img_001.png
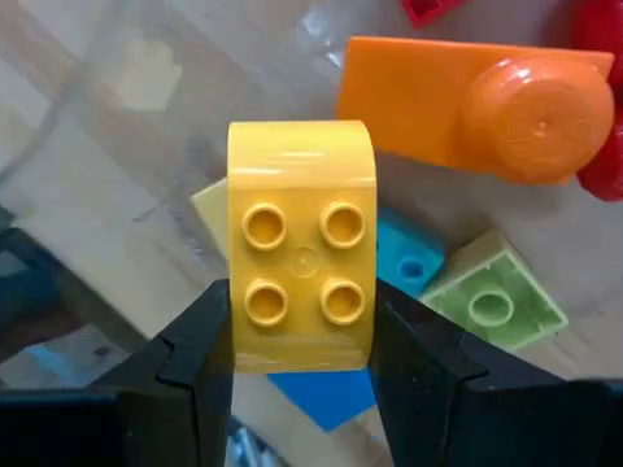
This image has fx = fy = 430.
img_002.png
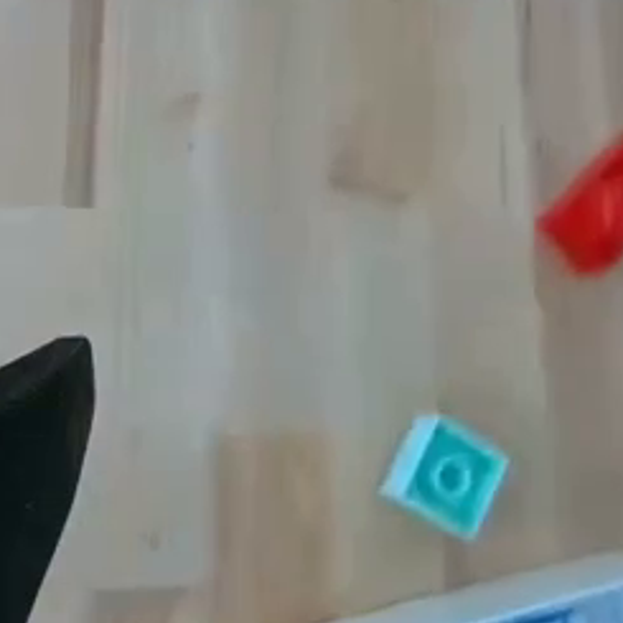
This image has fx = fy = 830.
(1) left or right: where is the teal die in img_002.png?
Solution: Right
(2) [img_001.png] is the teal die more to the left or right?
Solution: Right
